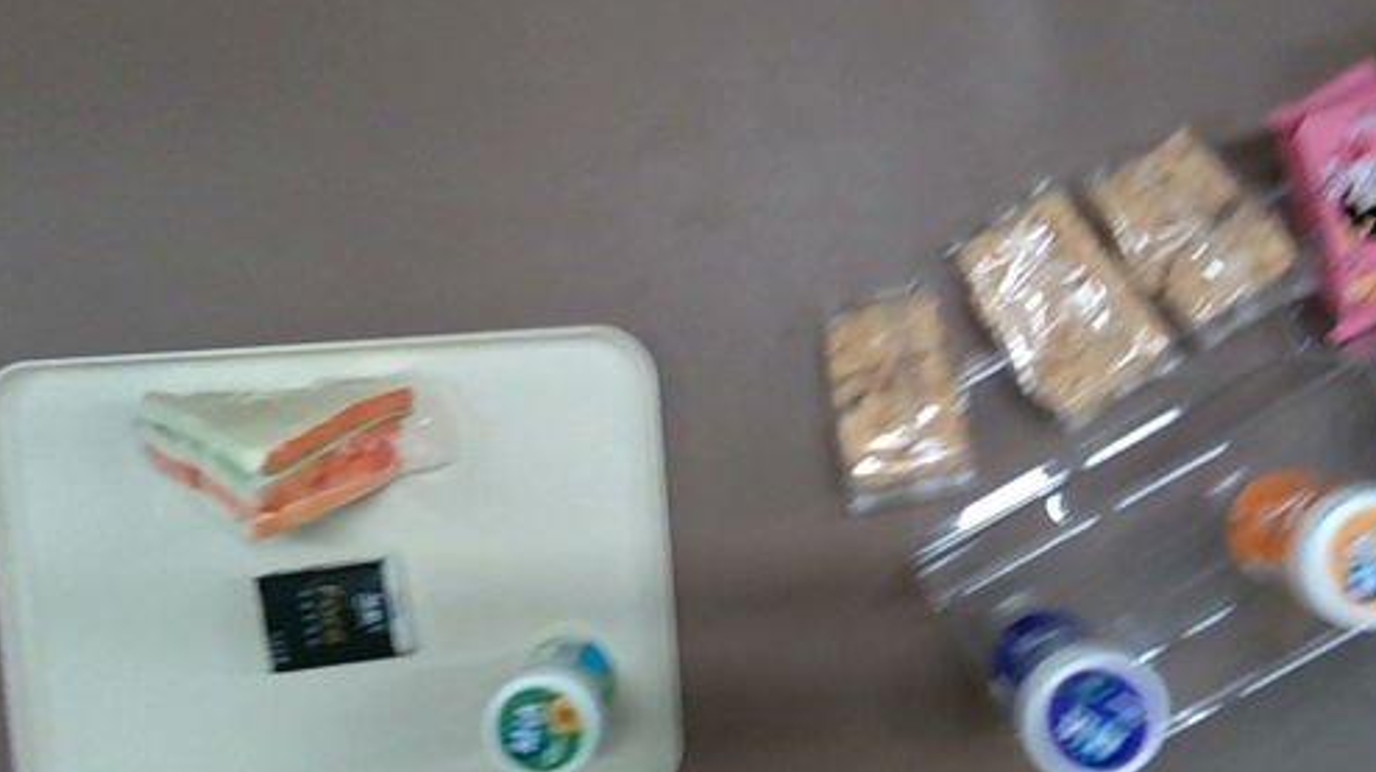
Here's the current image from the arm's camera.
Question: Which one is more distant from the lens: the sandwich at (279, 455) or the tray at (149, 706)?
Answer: The tray is farther.

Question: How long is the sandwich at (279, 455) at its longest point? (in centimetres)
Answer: 12.7cm end to end.

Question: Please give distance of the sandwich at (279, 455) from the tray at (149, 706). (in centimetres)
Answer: It comes to 21.9cm.

